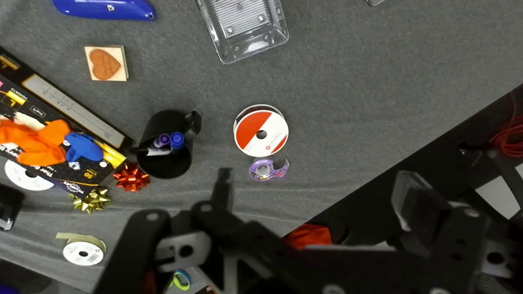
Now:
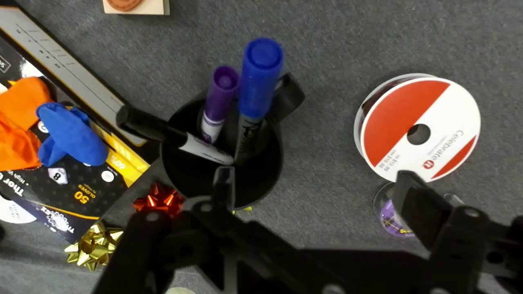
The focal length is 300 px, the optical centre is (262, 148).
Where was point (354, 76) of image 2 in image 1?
[230, 105]
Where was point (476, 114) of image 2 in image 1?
[285, 125]
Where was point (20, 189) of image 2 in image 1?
[51, 173]
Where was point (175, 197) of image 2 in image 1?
[138, 169]
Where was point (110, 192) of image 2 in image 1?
[105, 172]
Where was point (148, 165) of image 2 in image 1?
[125, 158]
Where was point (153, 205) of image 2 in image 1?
[126, 174]
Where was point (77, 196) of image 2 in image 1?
[85, 175]
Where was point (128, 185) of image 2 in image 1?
[114, 168]
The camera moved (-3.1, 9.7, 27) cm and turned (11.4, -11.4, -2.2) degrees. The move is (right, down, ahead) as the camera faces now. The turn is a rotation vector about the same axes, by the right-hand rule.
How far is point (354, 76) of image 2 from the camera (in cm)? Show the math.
Match in image 1: (230, 105)
Lens distortion: small
With the camera's turn undone = (230, 105) rotated by (-11.4, 11.4, 2.2) degrees = (291, 165)
Shift in y = 165 - 76 = 89 px
Pixels from centre = 165 - 148 = 17 px
Depth = (focal length * move down - pixels from centre * move ahead) / shift = (300 * 9.7 - 17 * 27) / 89 = (2910 - 459) / 89 = 2451 / 89 = 27.5 cm
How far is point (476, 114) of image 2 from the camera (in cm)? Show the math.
Match in image 1: (285, 125)
Lens distortion: small
With the camera's turn undone = (285, 125) rotated by (-11.4, 11.4, 2.2) degrees = (347, 187)
Shift in x = 347 - 476 = -129 px
Pixels from centre = 347 - 262 = 85 px
Depth = (focal length * move right - pixels from centre * move ahead) / shift = (300 * (-3.1) - 85 * 27) / (-129) = (-930 - 2295) / (-129) = -3225 / (-129) = 25.0 cm
